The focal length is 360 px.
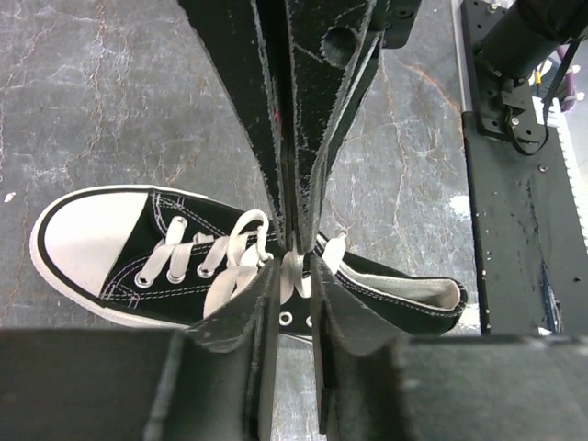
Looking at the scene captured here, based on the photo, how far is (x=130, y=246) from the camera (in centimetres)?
20.2

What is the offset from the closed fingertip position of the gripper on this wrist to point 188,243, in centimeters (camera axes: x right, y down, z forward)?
(-6.0, -0.6, 5.1)

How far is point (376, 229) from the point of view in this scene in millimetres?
293

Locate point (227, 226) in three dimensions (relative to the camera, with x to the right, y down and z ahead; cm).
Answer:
(-4.6, 0.3, 23.3)

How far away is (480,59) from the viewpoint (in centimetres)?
38.3

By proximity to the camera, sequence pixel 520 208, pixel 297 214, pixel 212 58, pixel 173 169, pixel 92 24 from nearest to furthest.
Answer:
pixel 212 58 → pixel 297 214 → pixel 173 169 → pixel 92 24 → pixel 520 208

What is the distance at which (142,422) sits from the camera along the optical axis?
29 mm

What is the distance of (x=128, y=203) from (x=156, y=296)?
60 millimetres

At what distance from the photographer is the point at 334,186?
298 mm

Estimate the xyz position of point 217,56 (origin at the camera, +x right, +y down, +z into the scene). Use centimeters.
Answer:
(-2.0, -4.0, 8.8)

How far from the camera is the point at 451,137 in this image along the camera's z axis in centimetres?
35.1

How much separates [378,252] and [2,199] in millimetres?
266

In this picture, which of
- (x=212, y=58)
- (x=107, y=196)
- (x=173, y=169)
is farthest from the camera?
(x=173, y=169)

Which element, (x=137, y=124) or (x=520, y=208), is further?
(x=520, y=208)

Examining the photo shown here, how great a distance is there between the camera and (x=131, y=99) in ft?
0.933

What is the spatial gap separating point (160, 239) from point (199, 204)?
3.7 centimetres

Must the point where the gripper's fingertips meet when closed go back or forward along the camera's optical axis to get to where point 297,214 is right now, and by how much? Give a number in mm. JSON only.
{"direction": "back", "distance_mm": 21}

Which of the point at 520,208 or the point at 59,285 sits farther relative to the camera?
the point at 520,208

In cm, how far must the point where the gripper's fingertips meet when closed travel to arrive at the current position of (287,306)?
6.9

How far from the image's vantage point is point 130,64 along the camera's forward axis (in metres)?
0.296

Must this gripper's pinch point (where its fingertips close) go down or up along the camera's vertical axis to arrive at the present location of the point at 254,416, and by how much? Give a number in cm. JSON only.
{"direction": "down", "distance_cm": 1.7}

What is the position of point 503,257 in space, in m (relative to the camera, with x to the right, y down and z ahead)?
(0.177, 0.031, 0.311)

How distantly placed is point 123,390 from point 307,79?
0.258 feet

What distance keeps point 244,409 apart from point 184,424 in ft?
0.089

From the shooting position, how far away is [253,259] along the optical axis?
0.198 metres

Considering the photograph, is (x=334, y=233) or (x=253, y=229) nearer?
(x=253, y=229)

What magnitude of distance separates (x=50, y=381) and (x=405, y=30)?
0.142 metres
